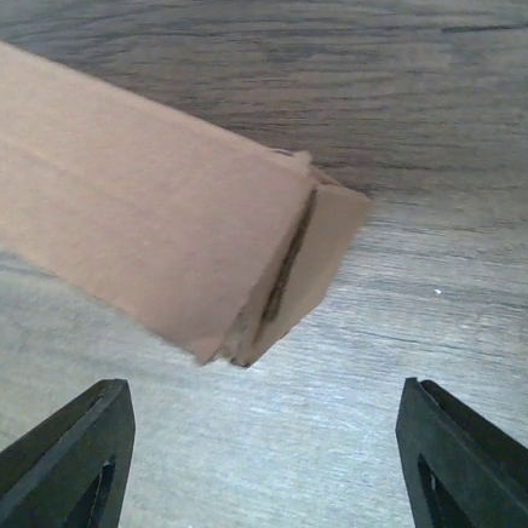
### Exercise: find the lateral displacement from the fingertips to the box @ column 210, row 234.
From here, 1.2 cm to the left.

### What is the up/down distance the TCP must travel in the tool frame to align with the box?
Roughly 2.9 cm up.

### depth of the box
Depth: 10.2 cm.

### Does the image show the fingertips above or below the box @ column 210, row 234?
In the image, the fingertips are below the box @ column 210, row 234.

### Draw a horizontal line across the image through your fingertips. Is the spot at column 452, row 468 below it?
Yes.

